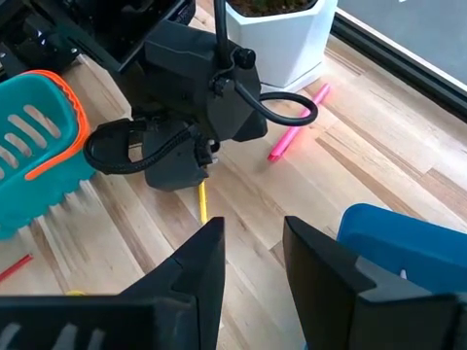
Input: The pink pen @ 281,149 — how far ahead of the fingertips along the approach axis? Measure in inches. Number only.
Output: 11.1
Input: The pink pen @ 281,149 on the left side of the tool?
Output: no
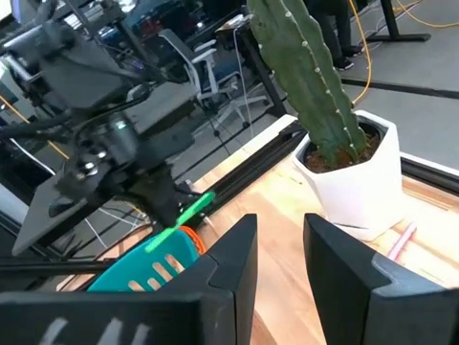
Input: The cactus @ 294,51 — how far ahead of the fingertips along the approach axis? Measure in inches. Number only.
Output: 9.9
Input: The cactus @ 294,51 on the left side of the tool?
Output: no
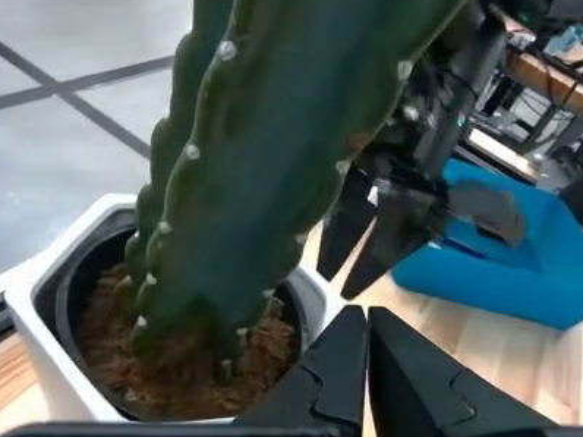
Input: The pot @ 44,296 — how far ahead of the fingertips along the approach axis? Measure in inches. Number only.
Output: 2.9
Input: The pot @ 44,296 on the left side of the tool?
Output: yes
